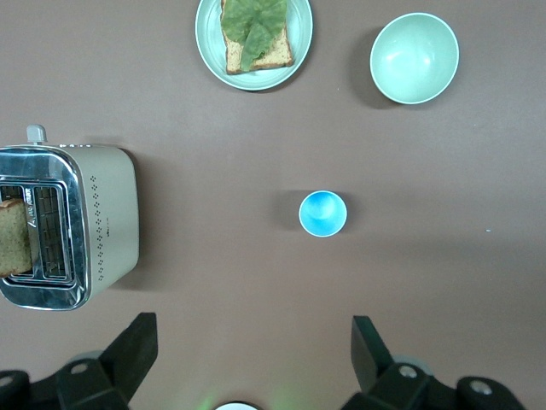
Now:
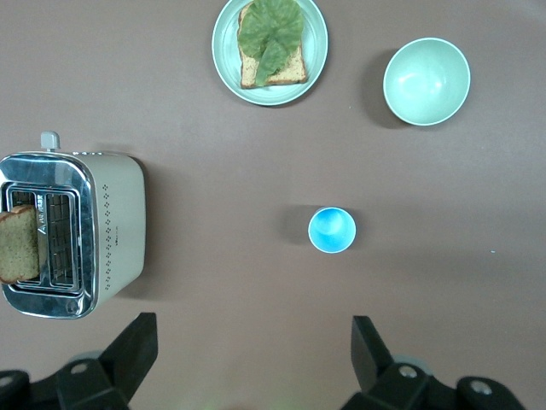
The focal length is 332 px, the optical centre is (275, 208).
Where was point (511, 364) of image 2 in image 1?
[509, 342]
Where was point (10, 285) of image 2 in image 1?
[4, 279]
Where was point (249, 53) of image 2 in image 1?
[233, 37]
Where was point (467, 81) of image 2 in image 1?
[456, 56]
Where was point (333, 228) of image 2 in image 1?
[325, 212]
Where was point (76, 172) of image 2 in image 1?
[62, 164]
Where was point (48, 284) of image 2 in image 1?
[41, 277]
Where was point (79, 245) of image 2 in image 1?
[70, 237]
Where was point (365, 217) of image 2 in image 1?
[357, 200]
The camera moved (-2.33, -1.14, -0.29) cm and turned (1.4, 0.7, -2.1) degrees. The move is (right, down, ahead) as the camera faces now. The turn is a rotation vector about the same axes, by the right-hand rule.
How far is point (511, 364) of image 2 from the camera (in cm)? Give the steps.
In image 1: (509, 342)
Lens distortion: small
Corrected for the turn = (509, 342) rotated by (-1.4, -0.7, 2.1) degrees = (500, 359)
Disparity in x = 500 - 511 = -11 px
Pixels from centre = 500 - 275 = 225 px
Depth = (focal length * move right - pixels from centre * move ahead) / disparity = (332 * (-2.33) - 225 * (-0.29)) / (-11) = (-773.56 - (-65.25)) / (-11) = -708.31 / (-11) = 64.4 cm
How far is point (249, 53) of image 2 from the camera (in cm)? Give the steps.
In image 1: (233, 37)
Lens distortion: small
Corrected for the turn = (233, 37) rotated by (-1.4, -0.7, 2.1) degrees = (235, 45)
Disparity in x = 235 - 249 = -14 px
Pixels from centre = 235 - 275 = -40 px
Depth = (focal length * move right - pixels from centre * move ahead) / disparity = (332 * (-2.33) - (-40) * (-0.29)) / (-14) = (-773.56 - 11.6) / (-14) = -785.16 / (-14) = 56.1 cm
